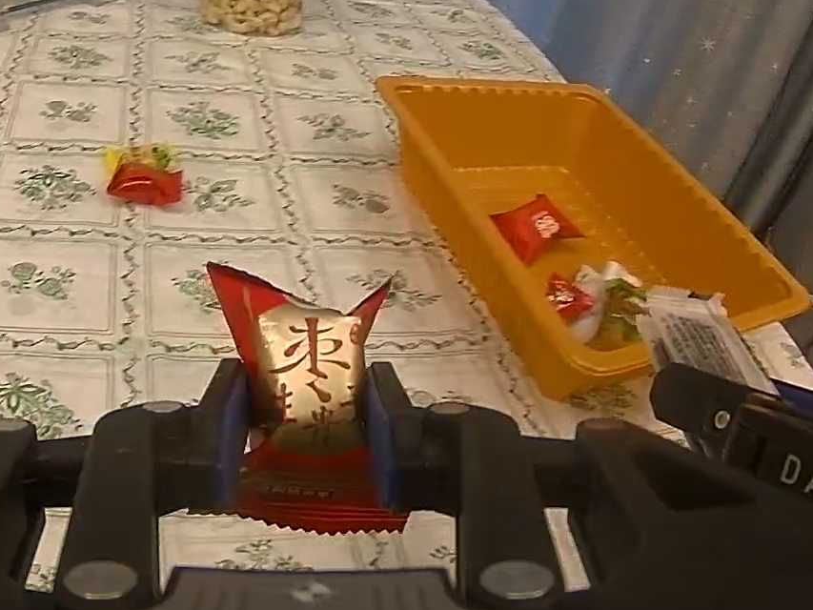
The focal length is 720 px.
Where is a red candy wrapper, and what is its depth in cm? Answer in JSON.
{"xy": [304, 476], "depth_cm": 13.6}
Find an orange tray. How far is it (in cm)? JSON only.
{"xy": [483, 149], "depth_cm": 53.6}
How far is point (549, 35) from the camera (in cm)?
115.2
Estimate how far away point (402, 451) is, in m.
0.098
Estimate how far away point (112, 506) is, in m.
0.073
